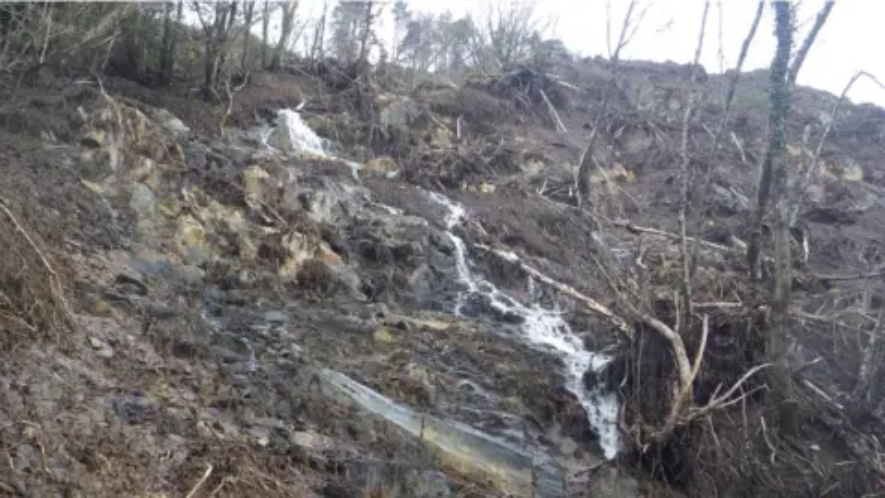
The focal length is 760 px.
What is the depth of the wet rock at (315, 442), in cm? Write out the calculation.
Endpoints: (291, 433), (333, 448)
Actual size ≈ 33.1 cm
Size in the image = √((333 − 291)² + (448 − 433)²) = 45 px
Depth = focal length × actual size / size in the image = 760 × 33.1 / 45 = 559.0 cm
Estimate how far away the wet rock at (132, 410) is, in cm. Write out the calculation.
Endpoints: (113, 406), (156, 406)
Actual size ≈ 29.2 cm
Size in the image = 156 − 113 = 43 px
Depth = focal length × actual size / size in the image = 760 × 29.2 / 43 = 516.1 cm
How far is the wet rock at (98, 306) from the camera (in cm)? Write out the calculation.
Endpoints: (84, 298), (110, 315)
Actual size ≈ 26.5 cm
Size in the image = √((110 − 84)² + (315 − 298)²) = 31 px
Depth = focal length × actual size / size in the image = 760 × 26.5 / 31 = 649.7 cm
